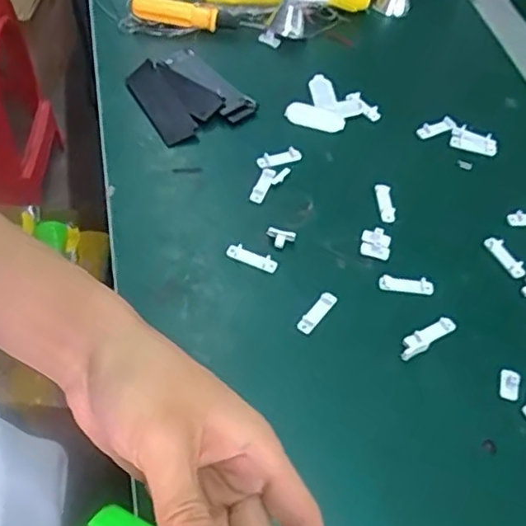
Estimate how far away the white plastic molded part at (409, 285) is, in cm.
43.6
